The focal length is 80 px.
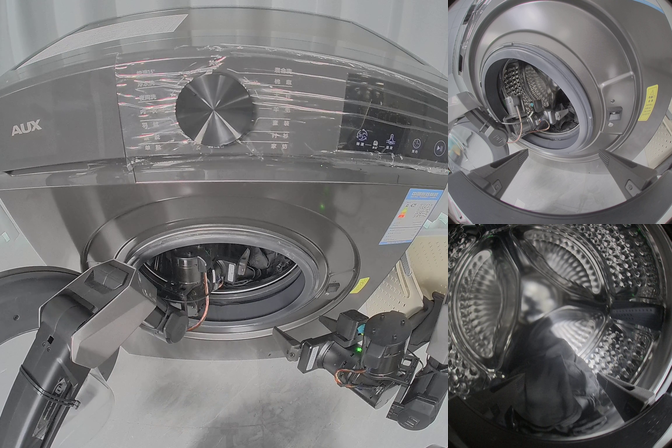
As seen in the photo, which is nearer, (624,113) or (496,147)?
(624,113)

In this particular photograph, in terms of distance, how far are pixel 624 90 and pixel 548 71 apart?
0.094 m

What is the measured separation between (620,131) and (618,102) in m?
0.060

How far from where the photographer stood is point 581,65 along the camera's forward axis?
75 millimetres

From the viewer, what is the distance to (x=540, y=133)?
13.01 inches

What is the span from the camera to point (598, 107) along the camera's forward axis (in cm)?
10.0

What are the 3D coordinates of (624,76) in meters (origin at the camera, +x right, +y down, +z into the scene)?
(0.070, -0.039, 0.062)

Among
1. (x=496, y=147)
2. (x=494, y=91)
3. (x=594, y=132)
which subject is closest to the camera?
(x=594, y=132)

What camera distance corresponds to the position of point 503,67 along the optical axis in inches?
6.79

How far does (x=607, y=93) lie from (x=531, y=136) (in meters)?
0.321

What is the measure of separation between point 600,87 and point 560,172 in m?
0.569

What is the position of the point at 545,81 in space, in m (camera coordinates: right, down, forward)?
(-0.083, -0.171, 0.400)

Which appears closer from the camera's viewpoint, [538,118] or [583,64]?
[583,64]

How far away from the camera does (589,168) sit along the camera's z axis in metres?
0.284

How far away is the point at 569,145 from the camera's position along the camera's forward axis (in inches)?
8.58

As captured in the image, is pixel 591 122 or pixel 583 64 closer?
pixel 583 64

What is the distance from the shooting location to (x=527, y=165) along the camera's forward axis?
546mm

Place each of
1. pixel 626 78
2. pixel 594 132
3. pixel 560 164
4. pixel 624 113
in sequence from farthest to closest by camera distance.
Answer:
1. pixel 560 164
2. pixel 594 132
3. pixel 624 113
4. pixel 626 78

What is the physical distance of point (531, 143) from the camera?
28.5cm

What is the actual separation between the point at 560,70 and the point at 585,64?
0.097ft

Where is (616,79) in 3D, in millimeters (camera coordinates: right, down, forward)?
(63, -36, 69)

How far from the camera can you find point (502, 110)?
0.831 feet

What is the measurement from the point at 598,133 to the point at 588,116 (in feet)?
0.163
